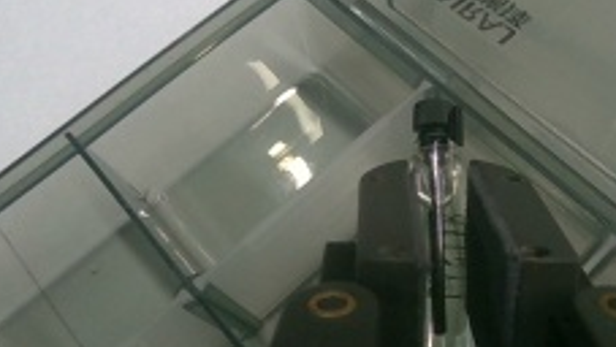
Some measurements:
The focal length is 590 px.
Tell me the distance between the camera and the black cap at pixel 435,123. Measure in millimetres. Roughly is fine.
98
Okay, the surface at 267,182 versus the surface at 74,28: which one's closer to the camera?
surface at 267,182
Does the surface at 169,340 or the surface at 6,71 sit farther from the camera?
surface at 6,71
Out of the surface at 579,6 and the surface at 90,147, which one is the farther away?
surface at 579,6
